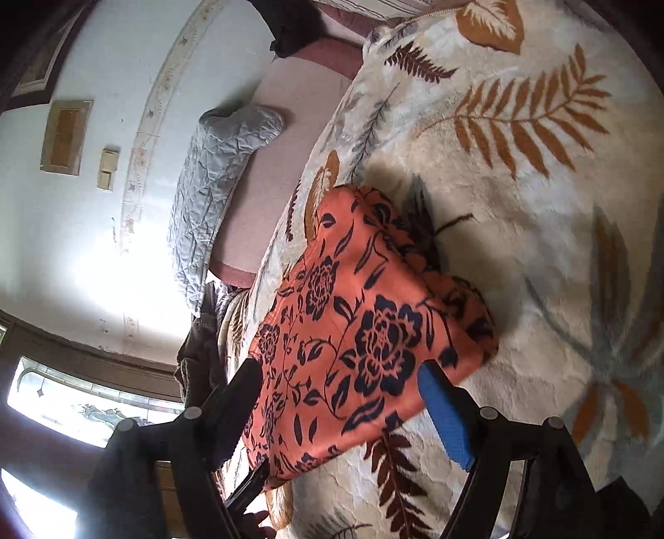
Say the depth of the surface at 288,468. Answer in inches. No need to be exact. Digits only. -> 9
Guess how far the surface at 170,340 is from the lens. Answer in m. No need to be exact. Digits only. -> 1.25
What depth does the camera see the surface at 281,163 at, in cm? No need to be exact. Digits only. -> 57
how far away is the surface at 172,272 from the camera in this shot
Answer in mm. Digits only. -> 711
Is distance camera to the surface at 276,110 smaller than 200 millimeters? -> nope
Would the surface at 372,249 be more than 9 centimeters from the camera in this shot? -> yep
